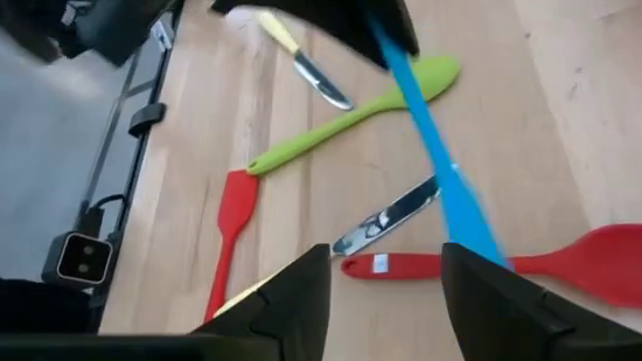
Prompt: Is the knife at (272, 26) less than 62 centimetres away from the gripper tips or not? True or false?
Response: true

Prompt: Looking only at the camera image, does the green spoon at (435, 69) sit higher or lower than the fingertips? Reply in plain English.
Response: The green spoon at (435, 69) is higher in the camera image.

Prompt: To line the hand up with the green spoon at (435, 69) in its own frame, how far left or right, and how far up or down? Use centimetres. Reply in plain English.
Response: The alignment correction needed for the green spoon at (435, 69) in the end effector's frame is 6.0 centimetres to the right and 4.4 centimetres up.

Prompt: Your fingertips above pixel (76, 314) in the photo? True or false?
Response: True.

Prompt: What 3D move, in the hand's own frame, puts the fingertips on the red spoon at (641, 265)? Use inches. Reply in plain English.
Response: The fingertips will meet the red spoon at (641, 265) after a gripper-frame move of 5.3 inches to the right, 1.7 inches down and 2.7 inches forward.

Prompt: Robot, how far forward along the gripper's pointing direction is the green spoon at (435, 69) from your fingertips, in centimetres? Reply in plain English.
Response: The approach-axis offset between the TCP and the green spoon at (435, 69) is 22.5 centimetres.

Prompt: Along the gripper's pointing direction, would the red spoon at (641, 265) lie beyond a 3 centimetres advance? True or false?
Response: true

